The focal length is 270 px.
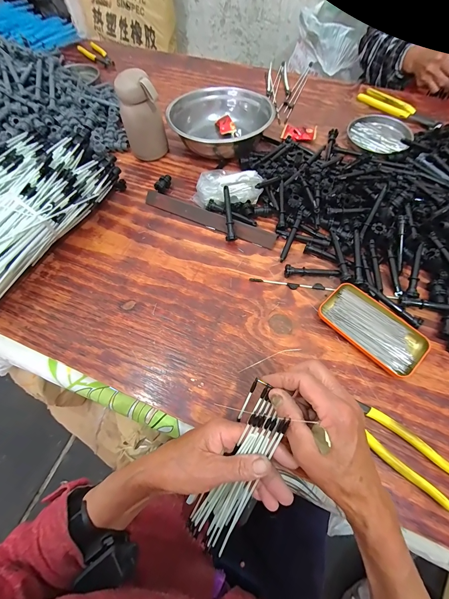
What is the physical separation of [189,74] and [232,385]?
3.034 ft

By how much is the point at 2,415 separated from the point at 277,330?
1.353 metres

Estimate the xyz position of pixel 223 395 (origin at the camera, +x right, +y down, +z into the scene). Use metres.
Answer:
(-0.001, 0.132, 0.375)

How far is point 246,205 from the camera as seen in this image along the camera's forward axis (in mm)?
510

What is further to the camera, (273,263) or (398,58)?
(398,58)

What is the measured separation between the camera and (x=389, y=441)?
341 mm

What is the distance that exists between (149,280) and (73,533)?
0.332m

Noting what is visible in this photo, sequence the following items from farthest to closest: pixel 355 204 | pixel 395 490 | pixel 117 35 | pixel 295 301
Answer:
pixel 117 35, pixel 355 204, pixel 295 301, pixel 395 490

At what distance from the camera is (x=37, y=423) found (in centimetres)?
109.3

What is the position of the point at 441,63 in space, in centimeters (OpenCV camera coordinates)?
(55.4, -60.5, 70.2)

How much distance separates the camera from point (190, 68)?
0.855 metres

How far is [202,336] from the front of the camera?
0.415 m

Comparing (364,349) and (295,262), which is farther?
(295,262)

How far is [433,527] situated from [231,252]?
44.2cm

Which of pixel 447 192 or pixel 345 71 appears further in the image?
pixel 345 71

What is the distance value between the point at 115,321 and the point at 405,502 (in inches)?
17.45

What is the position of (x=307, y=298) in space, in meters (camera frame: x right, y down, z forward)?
(0.133, -0.002, 0.440)

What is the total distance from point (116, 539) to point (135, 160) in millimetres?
668

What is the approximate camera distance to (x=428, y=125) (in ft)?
2.147

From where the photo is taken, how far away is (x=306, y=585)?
1.517ft

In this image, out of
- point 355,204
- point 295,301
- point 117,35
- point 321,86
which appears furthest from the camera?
point 117,35

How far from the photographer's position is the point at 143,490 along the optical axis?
0.283m

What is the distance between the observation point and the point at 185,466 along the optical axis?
0.268 m
